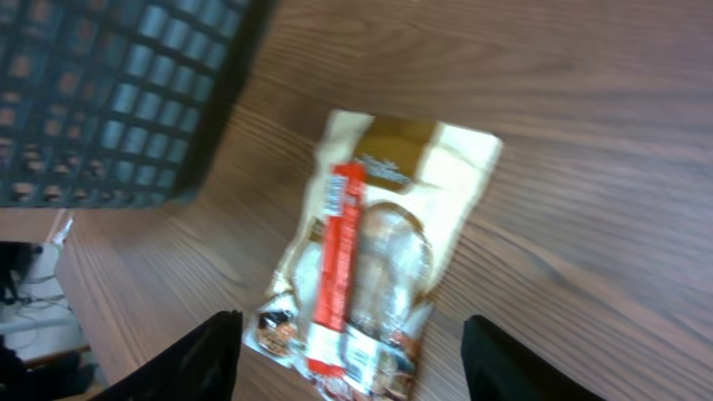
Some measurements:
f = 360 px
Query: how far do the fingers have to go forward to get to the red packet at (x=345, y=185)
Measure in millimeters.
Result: 187
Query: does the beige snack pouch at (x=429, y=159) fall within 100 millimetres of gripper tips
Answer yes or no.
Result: no
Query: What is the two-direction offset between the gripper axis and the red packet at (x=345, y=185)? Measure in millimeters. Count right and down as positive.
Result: [-7, 35]
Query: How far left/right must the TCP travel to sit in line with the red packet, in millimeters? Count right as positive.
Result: -7
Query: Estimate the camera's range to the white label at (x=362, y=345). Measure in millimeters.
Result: 255
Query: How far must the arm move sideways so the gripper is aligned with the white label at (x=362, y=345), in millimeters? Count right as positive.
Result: 6
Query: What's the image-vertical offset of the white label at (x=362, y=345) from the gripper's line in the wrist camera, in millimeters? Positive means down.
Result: 130
